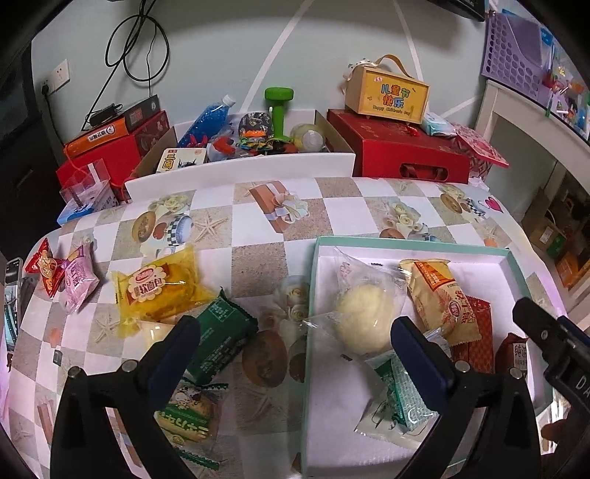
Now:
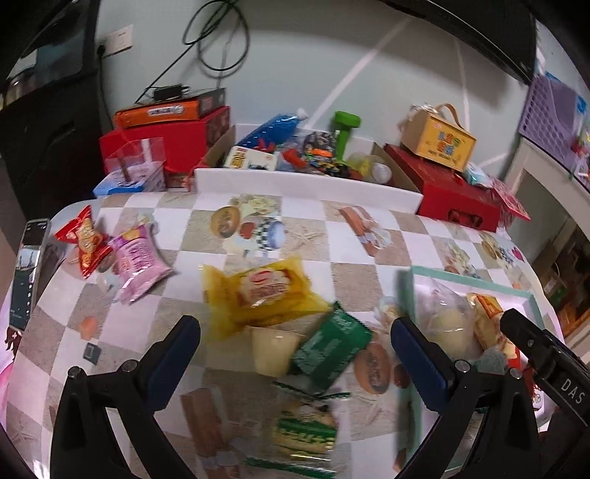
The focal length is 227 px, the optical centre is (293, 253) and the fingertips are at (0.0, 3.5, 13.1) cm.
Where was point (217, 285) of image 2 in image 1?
[118, 287]
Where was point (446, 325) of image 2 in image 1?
[357, 304]
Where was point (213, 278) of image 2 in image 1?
[117, 281]
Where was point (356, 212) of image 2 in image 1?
[269, 188]
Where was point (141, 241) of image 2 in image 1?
[78, 260]
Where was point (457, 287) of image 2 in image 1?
[390, 255]
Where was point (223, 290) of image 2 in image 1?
[119, 291]
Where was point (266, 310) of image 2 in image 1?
[153, 304]
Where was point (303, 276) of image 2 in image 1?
[185, 267]
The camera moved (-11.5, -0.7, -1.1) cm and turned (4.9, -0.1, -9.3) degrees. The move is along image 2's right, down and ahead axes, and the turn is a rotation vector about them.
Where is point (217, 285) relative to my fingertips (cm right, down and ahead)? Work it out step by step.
In image 1: (118, 287)
Lens distortion: too large to triangulate
Depth: about 18.4 cm
Right of the camera: about -6.5 cm
Down from the camera: about 2.6 cm
Offset = (right, down, depth) - fingertips = (-6.5, 2.6, 18.4) - (0.0, 3.5, 13.1) = (-6.5, -0.9, 5.3) cm
Is that point where the fingertips would close? no
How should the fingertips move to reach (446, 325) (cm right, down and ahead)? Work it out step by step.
In image 1: (357, 304)
Lens distortion: too large to triangulate
Depth: about 17.9 cm
Right of the camera: about 15.1 cm
Down from the camera: about 7.0 cm
Offset = (right, down, depth) - fingertips = (15.1, 7.0, 17.9) - (0.0, 3.5, 13.1) = (15.1, 3.5, 4.8) cm
Is that point where the fingertips would close? no
